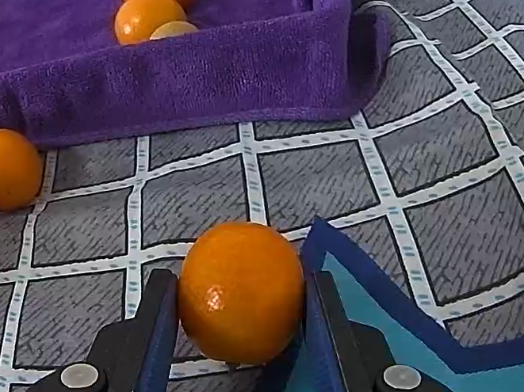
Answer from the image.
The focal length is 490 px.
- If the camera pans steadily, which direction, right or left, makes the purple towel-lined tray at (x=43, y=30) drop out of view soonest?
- Right.
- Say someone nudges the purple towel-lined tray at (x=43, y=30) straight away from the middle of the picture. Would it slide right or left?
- Left.
